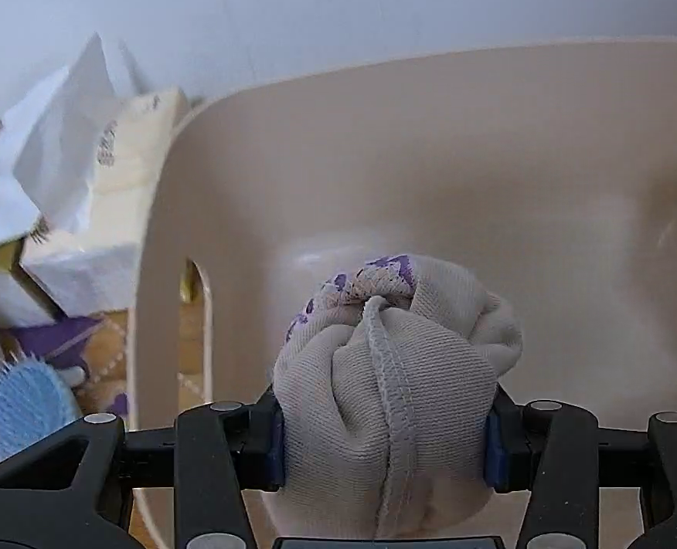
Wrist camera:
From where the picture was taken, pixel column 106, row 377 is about 12.2 inches away.
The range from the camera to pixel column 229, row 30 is 13.8 inches.
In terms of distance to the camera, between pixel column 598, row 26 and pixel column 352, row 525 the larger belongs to pixel column 598, row 26.
